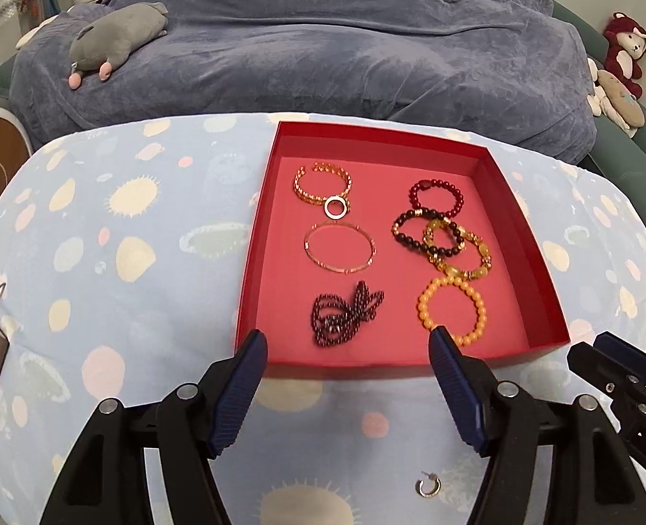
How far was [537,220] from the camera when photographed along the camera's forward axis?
306mm

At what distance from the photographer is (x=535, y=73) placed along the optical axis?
741 millimetres

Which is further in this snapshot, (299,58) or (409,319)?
(299,58)

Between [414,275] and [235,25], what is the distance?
112.5cm

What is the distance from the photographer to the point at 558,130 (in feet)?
2.42

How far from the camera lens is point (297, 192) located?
28.4 centimetres

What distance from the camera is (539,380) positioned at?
195 millimetres

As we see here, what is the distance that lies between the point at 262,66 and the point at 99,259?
25.80 inches

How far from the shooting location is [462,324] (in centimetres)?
22.3

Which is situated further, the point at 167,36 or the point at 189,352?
the point at 167,36

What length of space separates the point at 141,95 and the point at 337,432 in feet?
2.98

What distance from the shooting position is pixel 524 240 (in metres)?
0.23

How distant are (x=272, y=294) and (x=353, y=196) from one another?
0.13 meters

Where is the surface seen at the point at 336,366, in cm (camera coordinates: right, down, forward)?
(0.7, 5.6, 15.4)

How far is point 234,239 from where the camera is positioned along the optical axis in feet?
0.84

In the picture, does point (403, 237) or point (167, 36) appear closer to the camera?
point (403, 237)

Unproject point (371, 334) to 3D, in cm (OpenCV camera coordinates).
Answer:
(3.6, 5.4, 21.6)
